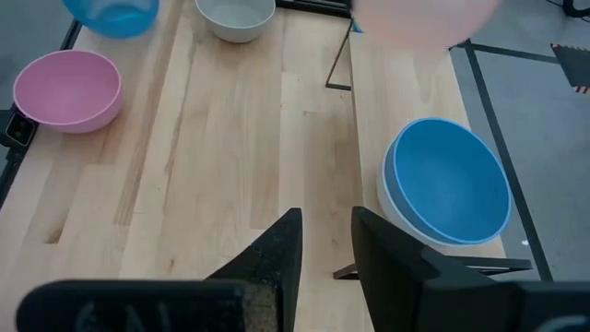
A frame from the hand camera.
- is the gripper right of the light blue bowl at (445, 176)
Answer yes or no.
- No.
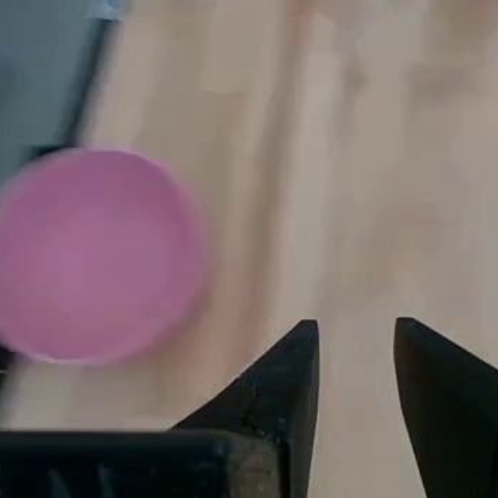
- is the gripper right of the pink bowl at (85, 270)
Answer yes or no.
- Yes.
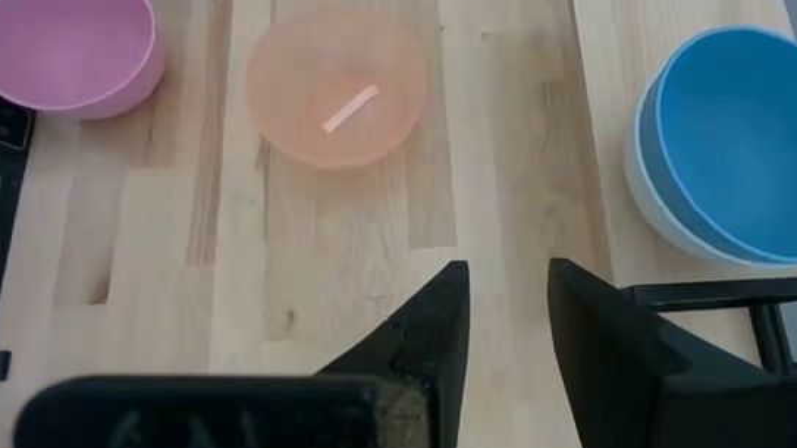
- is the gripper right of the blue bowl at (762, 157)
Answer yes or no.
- No.
